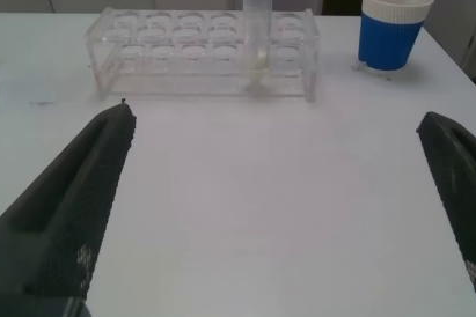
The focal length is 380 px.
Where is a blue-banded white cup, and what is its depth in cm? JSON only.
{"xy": [393, 19], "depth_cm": 40.7}
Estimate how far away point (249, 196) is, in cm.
30.6
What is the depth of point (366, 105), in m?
0.41
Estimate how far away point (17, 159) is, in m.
0.34
